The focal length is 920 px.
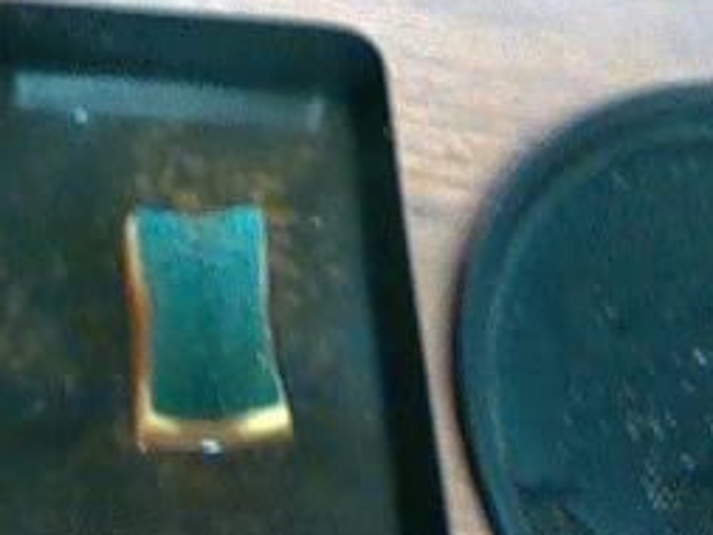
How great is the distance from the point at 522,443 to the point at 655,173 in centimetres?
16.7

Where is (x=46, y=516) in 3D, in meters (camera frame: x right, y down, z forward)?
(-0.107, 0.086, 0.302)

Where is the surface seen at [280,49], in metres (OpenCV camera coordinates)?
(-0.035, -0.097, 0.409)

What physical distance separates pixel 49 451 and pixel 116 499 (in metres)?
0.03

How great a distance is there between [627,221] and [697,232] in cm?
3.5

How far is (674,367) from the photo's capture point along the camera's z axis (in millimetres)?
400

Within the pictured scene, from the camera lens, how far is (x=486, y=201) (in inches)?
16.90

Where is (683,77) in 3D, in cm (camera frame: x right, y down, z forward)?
(17.0, -10.0, 50.6)

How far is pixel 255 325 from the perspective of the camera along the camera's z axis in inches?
13.06

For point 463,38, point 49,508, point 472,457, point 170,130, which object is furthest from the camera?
point 463,38

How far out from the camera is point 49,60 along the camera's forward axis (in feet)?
1.31

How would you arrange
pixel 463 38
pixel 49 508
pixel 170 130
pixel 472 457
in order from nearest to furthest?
pixel 49 508 < pixel 472 457 < pixel 170 130 < pixel 463 38

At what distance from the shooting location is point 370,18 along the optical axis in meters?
0.48

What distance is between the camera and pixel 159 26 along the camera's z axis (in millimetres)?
393

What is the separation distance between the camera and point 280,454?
33.6 cm

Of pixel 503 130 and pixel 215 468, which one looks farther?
pixel 503 130

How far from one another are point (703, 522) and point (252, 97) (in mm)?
260

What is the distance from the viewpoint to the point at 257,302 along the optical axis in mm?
336

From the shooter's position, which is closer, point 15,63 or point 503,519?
point 503,519

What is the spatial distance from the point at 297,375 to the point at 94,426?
0.263ft

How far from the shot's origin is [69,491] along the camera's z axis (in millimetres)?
309

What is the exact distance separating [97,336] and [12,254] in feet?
0.16
